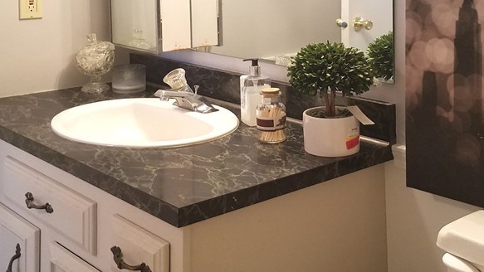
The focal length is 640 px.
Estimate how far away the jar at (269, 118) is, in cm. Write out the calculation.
Edge pixels: (271, 86), (271, 144)
True size ≈ 14.4 cm
Size in pixels = 144 − 86 = 58 px
Distance = focal length × true size / size in pixels = 640 × 14.4 / 58 = 158.9 cm
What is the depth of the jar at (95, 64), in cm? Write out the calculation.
Edge pixels: (95, 33), (85, 92)
True size ≈ 21.0 cm
Size in pixels = √((95 − 85)² + (92 − 33)²) = 60 px
Distance = focal length × true size / size in pixels = 640 × 21.0 / 60 = 224.0 cm
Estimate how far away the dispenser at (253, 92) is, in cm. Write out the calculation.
Edge pixels: (259, 66), (240, 119)
True size ≈ 15.9 cm
Size in pixels = √((259 − 240)² + (119 − 66)²) = 56 px
Distance = focal length × true size / size in pixels = 640 × 15.9 / 56 = 181.7 cm
